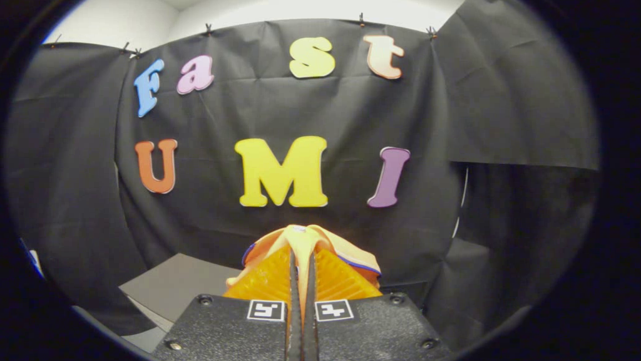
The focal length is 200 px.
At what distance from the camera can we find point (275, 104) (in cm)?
67.0

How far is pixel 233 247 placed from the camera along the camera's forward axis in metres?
0.779

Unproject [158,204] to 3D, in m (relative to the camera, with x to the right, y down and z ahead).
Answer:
(-0.776, 0.153, 0.737)

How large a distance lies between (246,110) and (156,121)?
494 millimetres

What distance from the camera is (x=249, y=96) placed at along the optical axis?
0.663m

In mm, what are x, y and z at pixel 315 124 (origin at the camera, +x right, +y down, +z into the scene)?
(-17, -227, 692)

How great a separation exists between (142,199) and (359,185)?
104.9cm

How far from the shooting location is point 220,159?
2.316 feet

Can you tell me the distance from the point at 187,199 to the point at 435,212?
1056mm

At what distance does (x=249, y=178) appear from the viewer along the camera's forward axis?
722 mm

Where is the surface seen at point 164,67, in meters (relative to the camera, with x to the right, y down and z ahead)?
(-0.774, -0.636, 0.612)

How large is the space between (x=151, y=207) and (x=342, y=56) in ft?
3.888

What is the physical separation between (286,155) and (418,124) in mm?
534

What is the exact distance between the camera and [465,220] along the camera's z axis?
0.705 meters

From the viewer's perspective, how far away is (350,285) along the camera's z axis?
0.090m

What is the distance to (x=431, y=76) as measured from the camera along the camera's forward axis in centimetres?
65.3

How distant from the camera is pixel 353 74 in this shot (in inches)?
25.61

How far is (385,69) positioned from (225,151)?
2.394 feet
